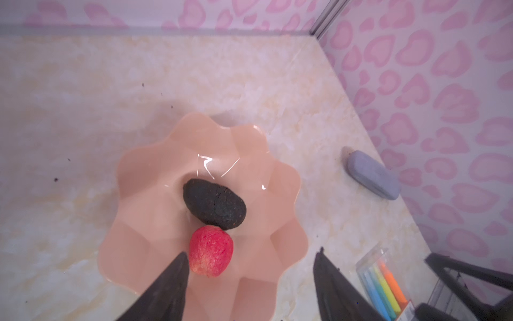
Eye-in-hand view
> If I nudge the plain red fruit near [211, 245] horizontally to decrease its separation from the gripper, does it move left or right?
right
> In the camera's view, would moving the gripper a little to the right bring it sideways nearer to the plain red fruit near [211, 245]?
no
